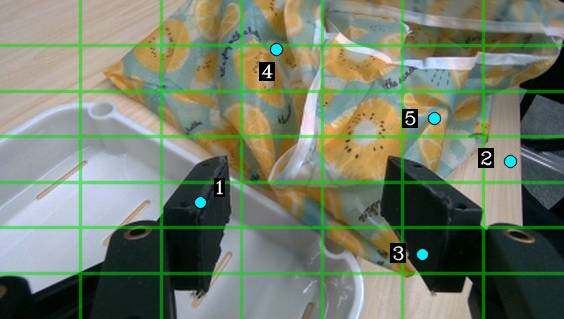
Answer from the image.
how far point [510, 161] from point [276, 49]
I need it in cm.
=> 23.5 cm.
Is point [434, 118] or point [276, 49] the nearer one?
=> Point [434, 118].
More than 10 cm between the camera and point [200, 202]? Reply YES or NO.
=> NO.
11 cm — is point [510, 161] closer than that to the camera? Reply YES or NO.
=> NO.
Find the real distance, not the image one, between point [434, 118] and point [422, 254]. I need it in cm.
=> 10.2 cm.
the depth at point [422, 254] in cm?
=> 7.9 cm.
